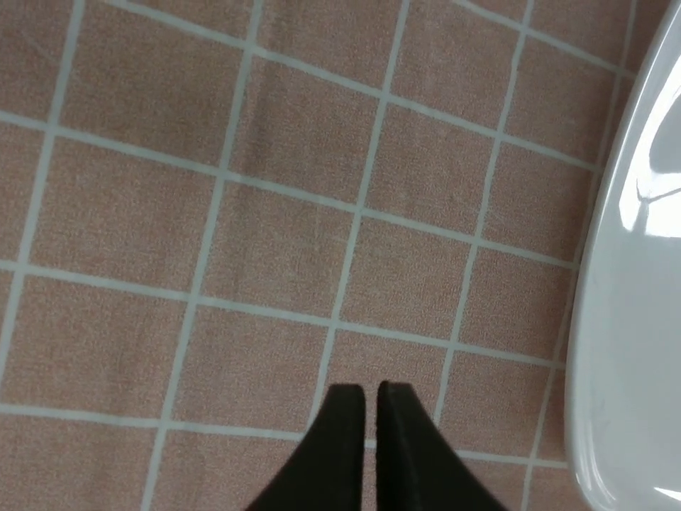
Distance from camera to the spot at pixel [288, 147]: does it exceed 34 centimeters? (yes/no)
No

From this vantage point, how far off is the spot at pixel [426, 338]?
22.7 centimeters

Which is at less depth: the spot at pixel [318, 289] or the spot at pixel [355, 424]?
The spot at pixel [355, 424]

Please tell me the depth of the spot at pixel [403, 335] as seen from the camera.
22.3 centimeters

